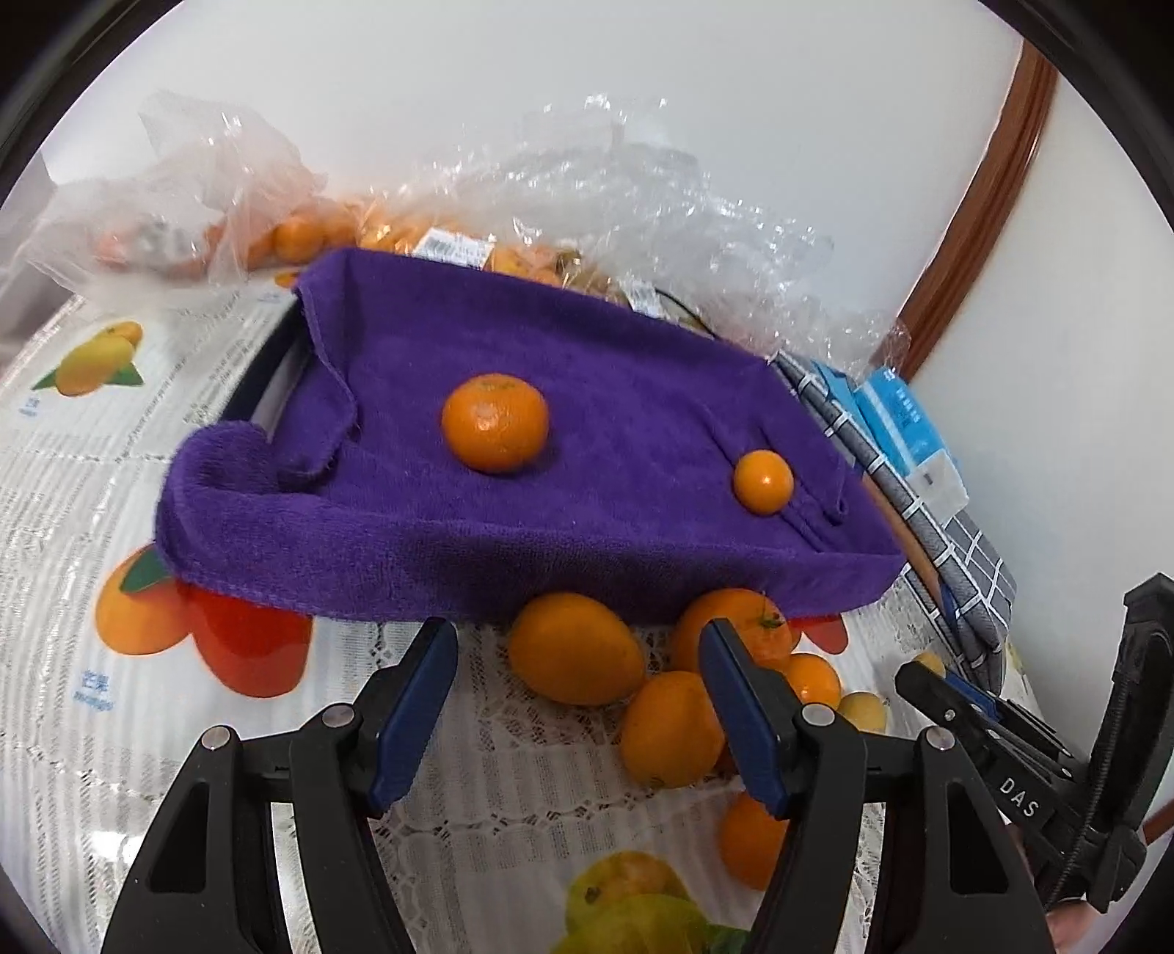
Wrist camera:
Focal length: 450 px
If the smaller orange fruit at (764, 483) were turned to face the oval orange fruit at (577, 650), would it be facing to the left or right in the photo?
left

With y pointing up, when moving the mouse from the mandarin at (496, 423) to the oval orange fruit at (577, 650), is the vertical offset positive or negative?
negative

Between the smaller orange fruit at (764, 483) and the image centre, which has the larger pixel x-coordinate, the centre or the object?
the object

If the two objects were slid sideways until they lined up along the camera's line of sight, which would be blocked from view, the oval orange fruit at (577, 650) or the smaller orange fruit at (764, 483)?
the smaller orange fruit

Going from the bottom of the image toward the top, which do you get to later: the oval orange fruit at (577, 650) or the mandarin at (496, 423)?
the mandarin

